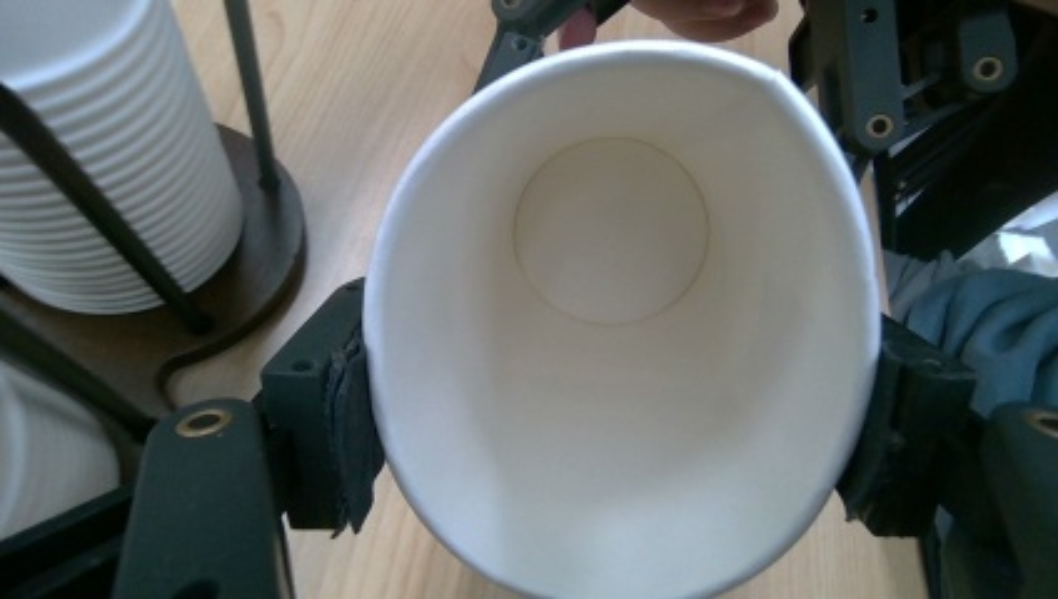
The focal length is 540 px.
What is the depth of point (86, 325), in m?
0.178
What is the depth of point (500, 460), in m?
0.091
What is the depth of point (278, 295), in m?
0.203
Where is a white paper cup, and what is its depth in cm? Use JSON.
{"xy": [622, 305], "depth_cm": 12.7}
